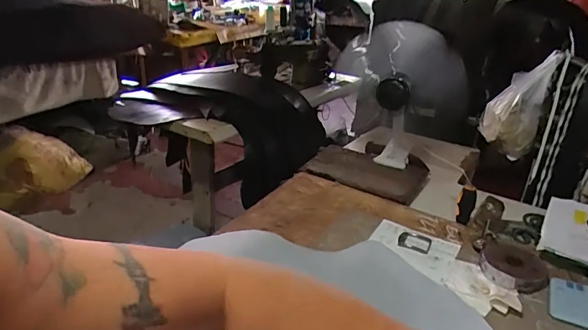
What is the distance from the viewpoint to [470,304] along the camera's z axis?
25.07 inches

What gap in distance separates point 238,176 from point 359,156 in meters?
1.188

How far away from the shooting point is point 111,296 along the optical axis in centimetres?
23.4

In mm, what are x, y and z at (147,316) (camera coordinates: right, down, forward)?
(-87, 90, 246)

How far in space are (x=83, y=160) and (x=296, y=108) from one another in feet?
5.281

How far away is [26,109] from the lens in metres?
2.172

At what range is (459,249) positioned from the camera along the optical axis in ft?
2.516

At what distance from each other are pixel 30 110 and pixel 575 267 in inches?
96.35

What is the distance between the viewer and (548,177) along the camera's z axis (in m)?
1.107

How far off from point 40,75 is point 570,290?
243.6cm

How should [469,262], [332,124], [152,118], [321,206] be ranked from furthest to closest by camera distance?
[332,124]
[152,118]
[321,206]
[469,262]

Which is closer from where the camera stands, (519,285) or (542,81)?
(519,285)

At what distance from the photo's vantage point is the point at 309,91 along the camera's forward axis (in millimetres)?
2187

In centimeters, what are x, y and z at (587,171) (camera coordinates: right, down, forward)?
(71.9, 1.7, 101.6)

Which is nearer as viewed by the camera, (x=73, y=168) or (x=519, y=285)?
(x=519, y=285)

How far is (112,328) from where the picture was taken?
231mm

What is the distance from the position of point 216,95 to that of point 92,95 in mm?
1327

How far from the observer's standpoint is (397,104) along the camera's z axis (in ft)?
3.230

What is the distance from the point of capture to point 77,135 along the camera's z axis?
264.1 centimetres

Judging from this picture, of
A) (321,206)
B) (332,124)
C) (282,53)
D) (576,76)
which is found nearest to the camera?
(321,206)

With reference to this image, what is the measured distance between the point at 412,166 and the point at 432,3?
111.7 cm

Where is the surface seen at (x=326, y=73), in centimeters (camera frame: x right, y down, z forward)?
(17.7, -49.6, 224.3)
